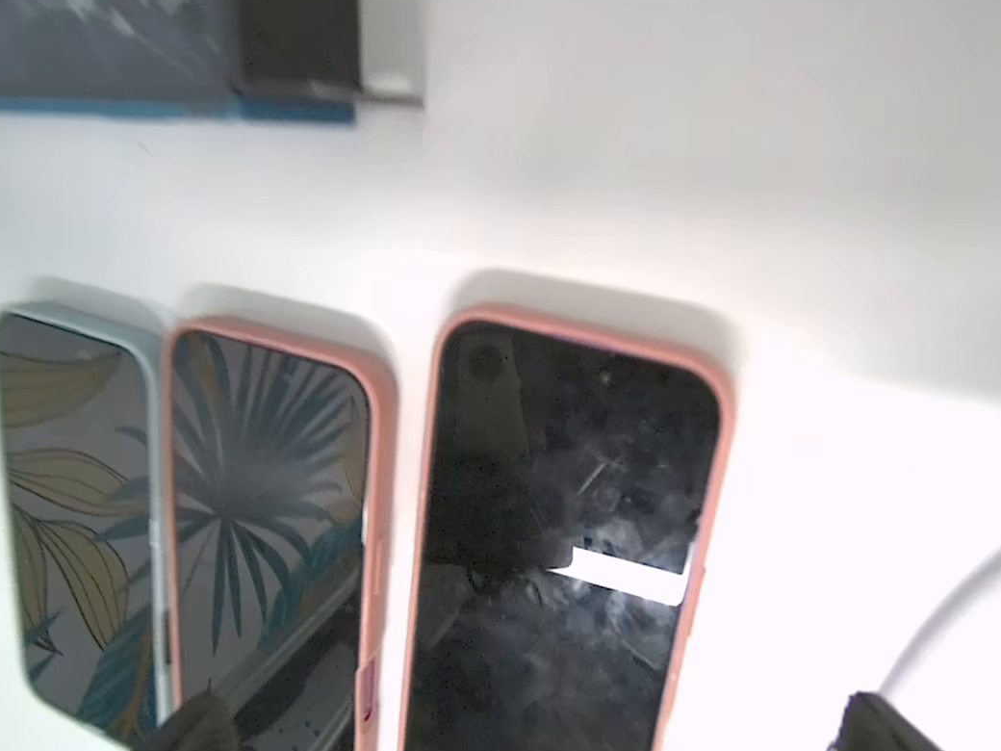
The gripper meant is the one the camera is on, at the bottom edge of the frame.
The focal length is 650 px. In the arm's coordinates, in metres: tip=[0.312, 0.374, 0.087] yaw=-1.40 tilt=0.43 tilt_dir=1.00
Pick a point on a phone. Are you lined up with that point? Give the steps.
Phone: pixel (580, 423)
Where the gripper would land: (625, 529)
Error right in the picture ~ -0.011 m
Error up in the picture ~ 0.024 m
Picture right, in the arm's axes = (cos(yaw), sin(yaw)) = (cos(-1.40), sin(-1.40)) = (0.170, -0.985)
Picture up, in the arm's axes = (-sin(yaw), cos(yaw)) = (0.985, 0.170)
Move = error right * picture right + error up * picture up = -0.011 * (0.170, -0.985) + 0.024 * (0.985, 0.170) = (0.022, 0.015) m
Goal = tip + move = (0.312, 0.374) + (0.022, 0.015) = (0.334, 0.389) m
Length of the move = sqrt(0.022**2 + 0.015**2) = 0.027 m
Lined up (within 0.02 m)? 0.027 >= 0.02, so no
